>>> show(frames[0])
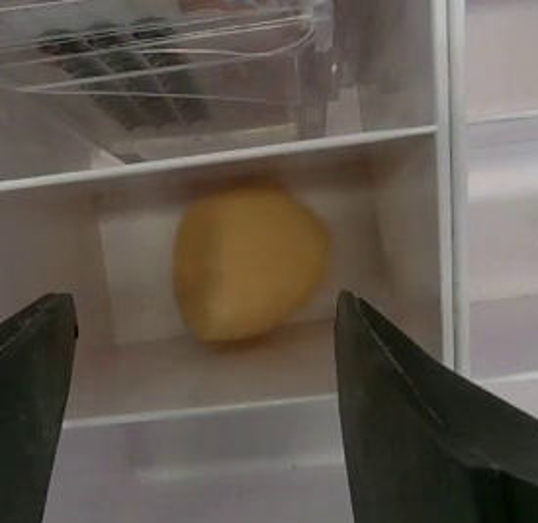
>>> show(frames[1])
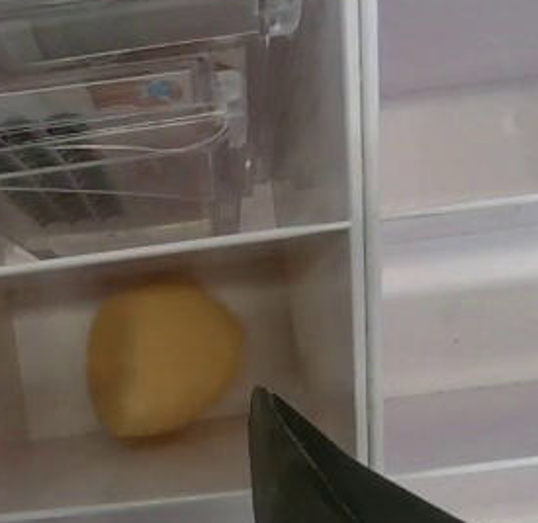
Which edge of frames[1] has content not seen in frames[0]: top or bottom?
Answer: top
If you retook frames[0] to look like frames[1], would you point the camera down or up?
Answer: up
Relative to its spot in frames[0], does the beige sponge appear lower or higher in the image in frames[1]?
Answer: lower
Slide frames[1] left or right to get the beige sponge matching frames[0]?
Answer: right
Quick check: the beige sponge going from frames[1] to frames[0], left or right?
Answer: right
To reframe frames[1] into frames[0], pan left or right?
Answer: left
